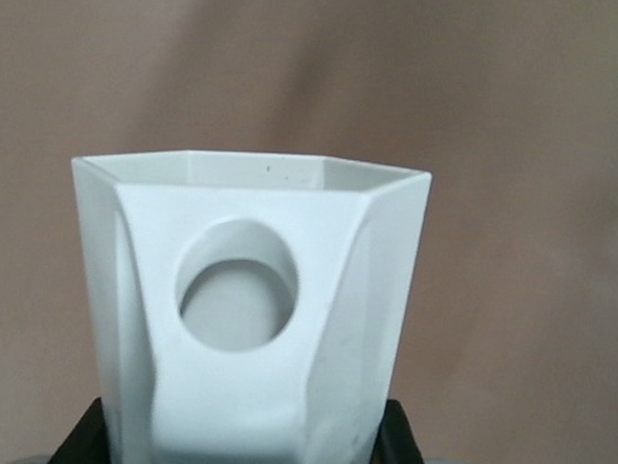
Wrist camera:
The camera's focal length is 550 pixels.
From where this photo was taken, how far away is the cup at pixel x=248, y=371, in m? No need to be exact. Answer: Approximately 0.10 metres
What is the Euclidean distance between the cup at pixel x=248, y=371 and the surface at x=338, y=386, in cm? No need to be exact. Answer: Approximately 2 centimetres
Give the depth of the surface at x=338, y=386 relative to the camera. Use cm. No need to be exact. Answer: Approximately 11 centimetres
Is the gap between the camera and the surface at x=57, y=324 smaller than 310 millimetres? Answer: No
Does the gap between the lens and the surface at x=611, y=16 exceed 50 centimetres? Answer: Yes
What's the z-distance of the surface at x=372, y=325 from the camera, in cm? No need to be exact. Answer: Approximately 11 centimetres
